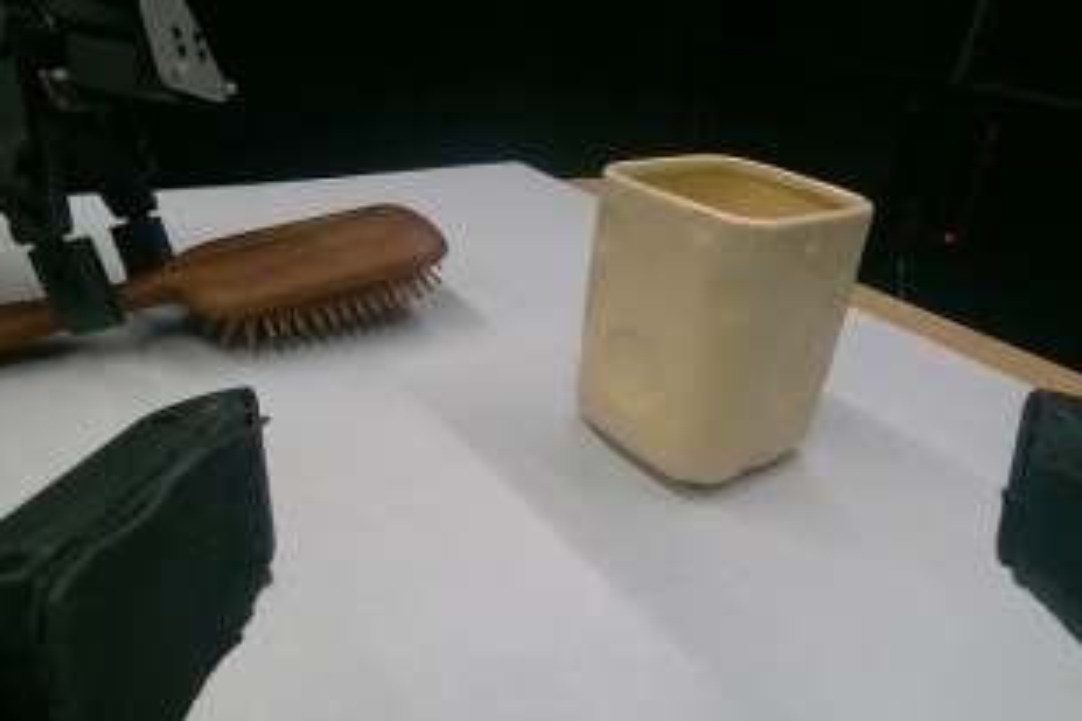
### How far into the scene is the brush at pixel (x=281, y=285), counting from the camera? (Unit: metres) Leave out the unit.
0.351

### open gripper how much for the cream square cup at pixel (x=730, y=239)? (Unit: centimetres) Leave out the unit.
9.7

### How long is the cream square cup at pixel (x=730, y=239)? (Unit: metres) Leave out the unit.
0.136

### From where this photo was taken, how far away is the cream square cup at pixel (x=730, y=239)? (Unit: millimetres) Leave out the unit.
243

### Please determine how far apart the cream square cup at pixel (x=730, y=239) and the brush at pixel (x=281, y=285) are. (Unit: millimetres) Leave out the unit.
213

